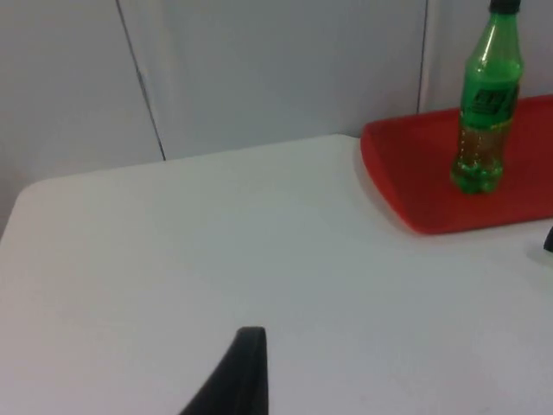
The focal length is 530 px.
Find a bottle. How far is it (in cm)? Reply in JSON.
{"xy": [494, 68], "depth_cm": 56.9}
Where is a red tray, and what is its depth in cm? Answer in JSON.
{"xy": [408, 151], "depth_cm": 75.9}
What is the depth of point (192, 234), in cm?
67.2
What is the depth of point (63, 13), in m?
0.65
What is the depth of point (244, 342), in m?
0.11
